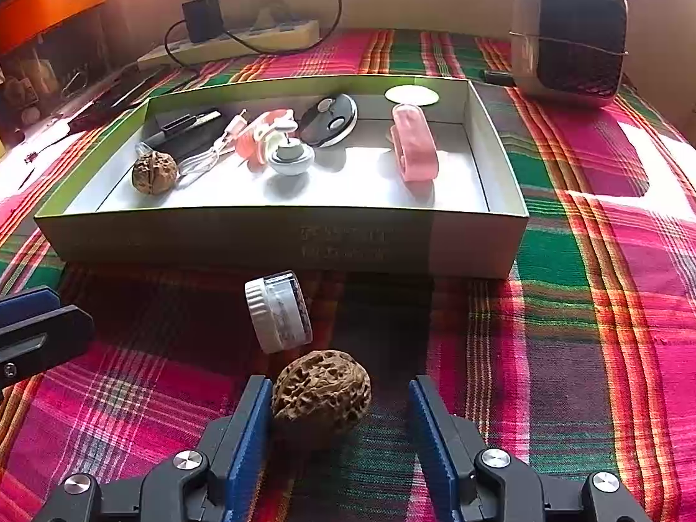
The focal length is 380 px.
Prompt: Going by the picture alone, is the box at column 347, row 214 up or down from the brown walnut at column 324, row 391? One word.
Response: up

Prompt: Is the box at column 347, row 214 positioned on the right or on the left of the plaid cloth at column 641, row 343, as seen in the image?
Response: left

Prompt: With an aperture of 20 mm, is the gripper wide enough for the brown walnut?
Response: No

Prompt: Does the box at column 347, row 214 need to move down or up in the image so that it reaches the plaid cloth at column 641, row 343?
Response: down

